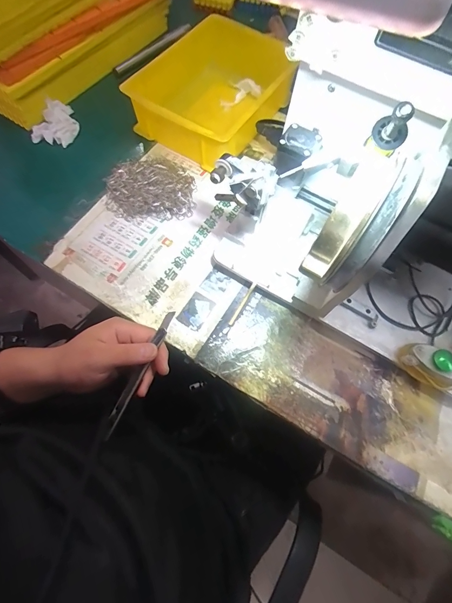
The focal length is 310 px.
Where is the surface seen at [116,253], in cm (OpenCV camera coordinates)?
(-14.4, -6.3, 41.0)

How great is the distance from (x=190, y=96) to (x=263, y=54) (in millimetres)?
143

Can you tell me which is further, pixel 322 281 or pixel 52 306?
pixel 52 306

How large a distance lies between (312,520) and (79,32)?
2.585ft

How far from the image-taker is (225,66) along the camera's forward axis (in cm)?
51.6

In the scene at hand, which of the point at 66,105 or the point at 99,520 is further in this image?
the point at 66,105

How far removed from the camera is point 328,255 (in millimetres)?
255

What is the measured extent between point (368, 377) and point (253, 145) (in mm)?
387

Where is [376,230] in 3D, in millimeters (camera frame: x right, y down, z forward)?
(105, -50, 219)

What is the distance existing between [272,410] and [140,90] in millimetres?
461

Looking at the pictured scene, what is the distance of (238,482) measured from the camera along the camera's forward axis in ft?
1.513

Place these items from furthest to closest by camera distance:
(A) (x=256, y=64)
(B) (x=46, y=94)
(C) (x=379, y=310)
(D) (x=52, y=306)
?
(D) (x=52, y=306) > (A) (x=256, y=64) > (B) (x=46, y=94) > (C) (x=379, y=310)

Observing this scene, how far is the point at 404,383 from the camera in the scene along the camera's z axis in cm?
36.9

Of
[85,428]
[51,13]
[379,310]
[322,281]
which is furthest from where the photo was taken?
[51,13]

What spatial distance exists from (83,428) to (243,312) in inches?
8.45

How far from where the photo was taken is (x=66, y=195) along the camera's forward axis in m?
0.449

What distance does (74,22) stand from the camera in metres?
0.456

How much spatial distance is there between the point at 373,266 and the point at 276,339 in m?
0.164

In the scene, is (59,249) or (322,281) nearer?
(322,281)

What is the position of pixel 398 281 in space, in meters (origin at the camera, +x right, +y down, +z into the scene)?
(0.215, -0.026, 0.391)

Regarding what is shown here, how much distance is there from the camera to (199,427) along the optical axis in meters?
0.468

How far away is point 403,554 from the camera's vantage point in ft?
3.051

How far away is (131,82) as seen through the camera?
422mm
